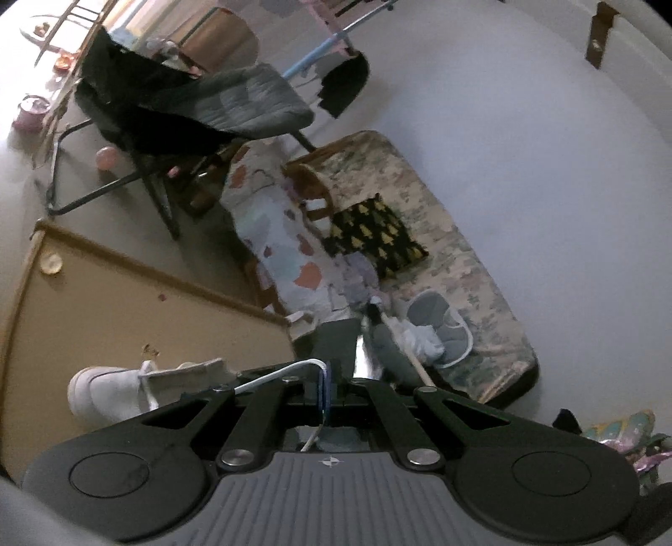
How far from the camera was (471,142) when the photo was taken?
1.50 m

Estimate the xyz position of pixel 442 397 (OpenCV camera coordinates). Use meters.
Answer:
(0.034, 0.033, 0.091)

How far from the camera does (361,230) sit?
1393mm

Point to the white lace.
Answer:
(277,374)

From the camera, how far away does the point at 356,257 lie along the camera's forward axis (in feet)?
4.43

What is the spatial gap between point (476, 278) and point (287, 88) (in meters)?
1.16

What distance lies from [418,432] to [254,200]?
3.969 ft

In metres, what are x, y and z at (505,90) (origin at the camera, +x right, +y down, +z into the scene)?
(1.044, -1.218, 1.406)

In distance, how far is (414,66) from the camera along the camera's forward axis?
166.3cm

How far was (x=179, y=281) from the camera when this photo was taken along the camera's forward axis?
443mm

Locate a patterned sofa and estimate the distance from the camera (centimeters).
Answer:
(420, 269), 139.8 centimeters

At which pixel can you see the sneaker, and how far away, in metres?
[109,395], 0.224 metres

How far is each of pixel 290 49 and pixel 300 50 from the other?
0.05 m

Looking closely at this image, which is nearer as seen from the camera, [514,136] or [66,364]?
[66,364]

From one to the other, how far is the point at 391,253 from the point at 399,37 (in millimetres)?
1752

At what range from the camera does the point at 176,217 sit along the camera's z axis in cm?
122.7

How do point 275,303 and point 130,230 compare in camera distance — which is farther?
point 275,303

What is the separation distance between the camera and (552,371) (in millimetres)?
1252

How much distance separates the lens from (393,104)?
170.8 centimetres

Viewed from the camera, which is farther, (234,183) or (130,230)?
(234,183)
